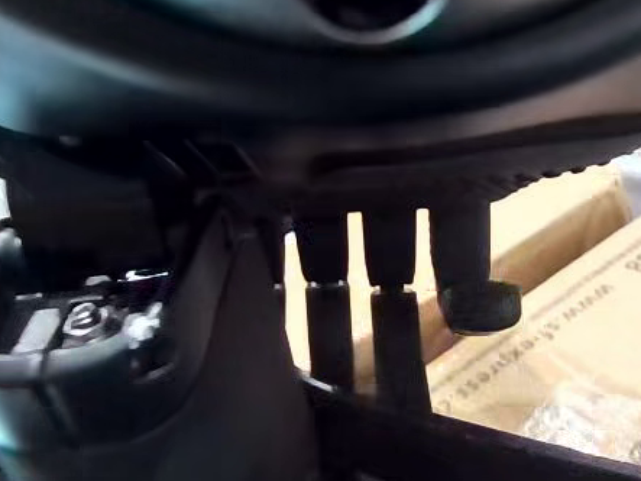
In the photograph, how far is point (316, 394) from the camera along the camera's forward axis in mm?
87

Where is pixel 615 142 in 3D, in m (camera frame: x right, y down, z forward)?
(0.041, -0.014, 0.062)

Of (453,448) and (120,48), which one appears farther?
(453,448)

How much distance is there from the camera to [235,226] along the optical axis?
6.6cm

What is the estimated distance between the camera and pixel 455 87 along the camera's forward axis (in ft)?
0.178

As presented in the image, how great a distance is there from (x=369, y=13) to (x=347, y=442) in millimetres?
71

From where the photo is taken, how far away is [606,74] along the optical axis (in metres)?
0.054

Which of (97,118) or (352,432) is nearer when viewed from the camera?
(97,118)

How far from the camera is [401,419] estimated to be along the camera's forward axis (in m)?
0.078

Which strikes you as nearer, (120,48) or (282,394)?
(120,48)

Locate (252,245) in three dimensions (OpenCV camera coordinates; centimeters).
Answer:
(-1.1, 0.1, 6.9)

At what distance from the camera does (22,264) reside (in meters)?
0.060

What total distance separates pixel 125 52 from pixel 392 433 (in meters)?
0.072

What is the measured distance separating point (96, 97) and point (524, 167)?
0.189 feet

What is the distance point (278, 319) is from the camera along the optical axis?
0.074 m

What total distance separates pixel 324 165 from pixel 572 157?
0.115ft

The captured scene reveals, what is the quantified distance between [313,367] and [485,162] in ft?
0.229

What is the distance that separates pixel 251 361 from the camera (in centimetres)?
6.6

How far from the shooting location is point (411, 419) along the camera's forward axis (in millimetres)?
77

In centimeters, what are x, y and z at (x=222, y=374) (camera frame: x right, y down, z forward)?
(-1.4, 1.9, 6.0)
